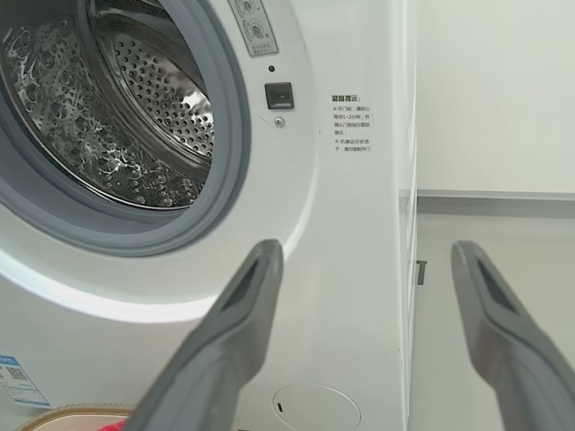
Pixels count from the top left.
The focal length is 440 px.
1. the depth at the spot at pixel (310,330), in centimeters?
43.5 cm or so.
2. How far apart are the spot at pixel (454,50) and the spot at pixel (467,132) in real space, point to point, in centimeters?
Roughly 17.5 cm.
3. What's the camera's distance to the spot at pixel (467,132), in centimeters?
Roughly 87.8 cm.
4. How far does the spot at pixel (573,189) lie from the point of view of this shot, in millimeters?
Around 871 mm.
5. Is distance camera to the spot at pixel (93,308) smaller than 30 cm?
no
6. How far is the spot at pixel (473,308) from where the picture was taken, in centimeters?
Estimated at 8.3 cm.
